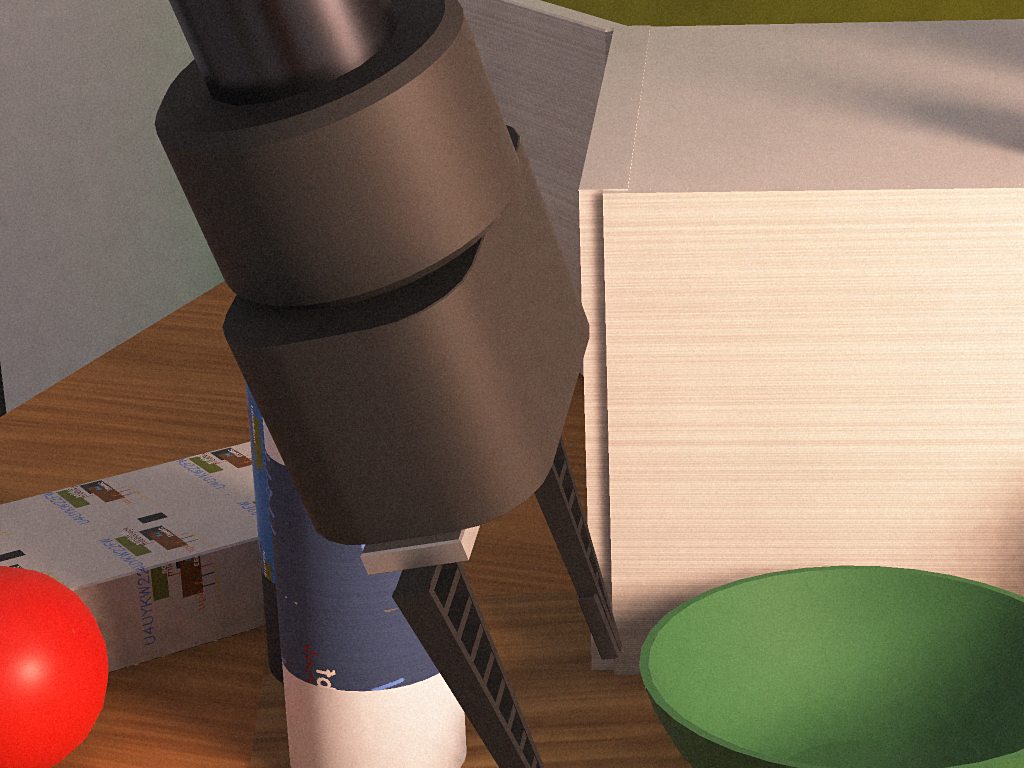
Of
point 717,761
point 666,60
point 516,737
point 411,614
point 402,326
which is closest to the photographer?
point 402,326

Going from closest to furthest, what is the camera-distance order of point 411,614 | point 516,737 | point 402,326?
point 402,326, point 411,614, point 516,737

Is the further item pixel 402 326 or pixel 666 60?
pixel 666 60

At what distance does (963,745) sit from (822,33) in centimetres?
37.7

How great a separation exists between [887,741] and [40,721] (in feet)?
0.917

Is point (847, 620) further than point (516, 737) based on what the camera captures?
Yes

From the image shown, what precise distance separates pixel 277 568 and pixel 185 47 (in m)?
2.593

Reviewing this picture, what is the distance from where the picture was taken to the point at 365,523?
1.562 feet

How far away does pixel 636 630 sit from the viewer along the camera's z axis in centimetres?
79.4

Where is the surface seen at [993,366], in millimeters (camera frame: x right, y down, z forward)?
(163, -6, 749)

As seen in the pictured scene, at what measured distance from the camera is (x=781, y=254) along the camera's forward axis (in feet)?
2.436

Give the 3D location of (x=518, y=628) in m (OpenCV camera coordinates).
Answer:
(0.002, 0.093, 0.839)

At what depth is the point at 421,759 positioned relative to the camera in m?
0.724

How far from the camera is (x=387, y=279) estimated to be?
453 mm

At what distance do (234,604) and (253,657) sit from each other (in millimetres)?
25

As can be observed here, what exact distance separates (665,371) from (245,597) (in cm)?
19.4

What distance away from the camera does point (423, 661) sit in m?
0.713

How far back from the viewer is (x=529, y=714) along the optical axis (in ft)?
2.542

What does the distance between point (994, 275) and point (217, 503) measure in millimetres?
318

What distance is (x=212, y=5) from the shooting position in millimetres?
437

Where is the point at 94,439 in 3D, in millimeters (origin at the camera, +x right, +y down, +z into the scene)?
(-198, 26, 1048)

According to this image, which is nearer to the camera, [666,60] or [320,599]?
[320,599]

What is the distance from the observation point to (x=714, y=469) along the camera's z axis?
30.35 inches
